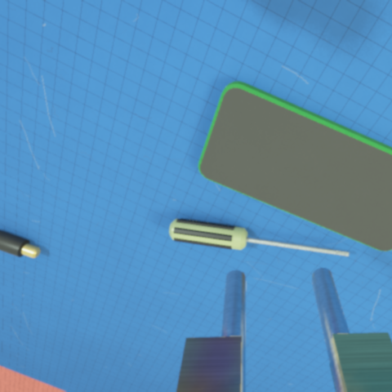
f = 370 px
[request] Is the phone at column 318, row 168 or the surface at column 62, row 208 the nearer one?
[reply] the phone at column 318, row 168
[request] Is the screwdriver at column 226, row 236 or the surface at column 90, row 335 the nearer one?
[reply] the screwdriver at column 226, row 236
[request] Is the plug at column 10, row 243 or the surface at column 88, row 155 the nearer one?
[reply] the surface at column 88, row 155
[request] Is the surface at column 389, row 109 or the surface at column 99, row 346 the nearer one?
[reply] the surface at column 389, row 109
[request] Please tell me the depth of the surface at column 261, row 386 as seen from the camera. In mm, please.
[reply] 437 millimetres
